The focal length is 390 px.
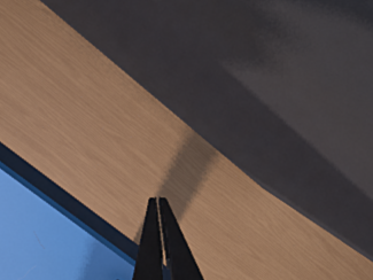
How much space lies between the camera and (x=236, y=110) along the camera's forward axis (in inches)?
15.03

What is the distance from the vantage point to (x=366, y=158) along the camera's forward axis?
241mm

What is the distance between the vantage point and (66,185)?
0.993 m

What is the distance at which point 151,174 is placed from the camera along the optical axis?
1055mm

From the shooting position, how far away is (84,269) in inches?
7.11

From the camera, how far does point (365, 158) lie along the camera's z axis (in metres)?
0.243

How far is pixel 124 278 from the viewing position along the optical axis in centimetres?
18.7
